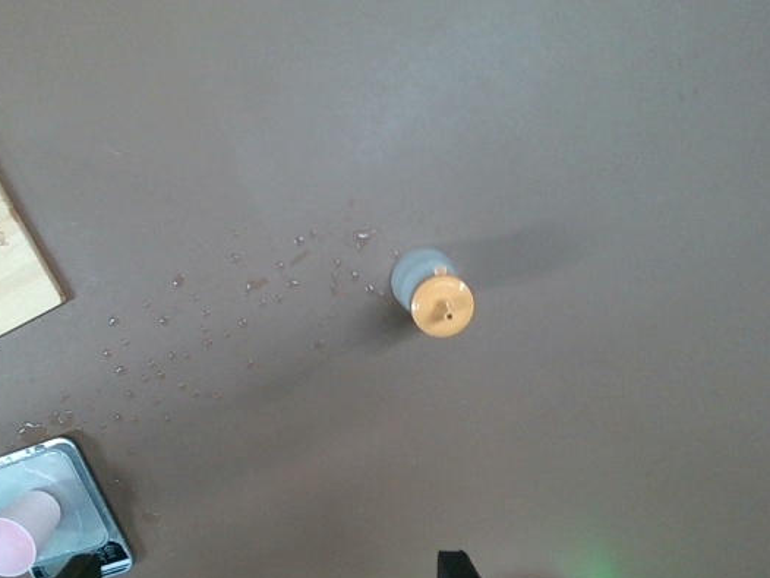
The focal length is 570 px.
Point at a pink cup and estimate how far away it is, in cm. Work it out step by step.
Pixel: (8, 540)
Endpoints: (2, 509), (34, 558)
Apparent size = √((34 − 2)² + (558 − 509)²) = 59 px
Real size ≈ 6.6 cm
Distance = focal length × real size ÷ apparent size = 570 × 6.6 ÷ 59 = 63.8 cm
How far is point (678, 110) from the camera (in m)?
0.57
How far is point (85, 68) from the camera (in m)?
0.60
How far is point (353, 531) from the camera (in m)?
0.73
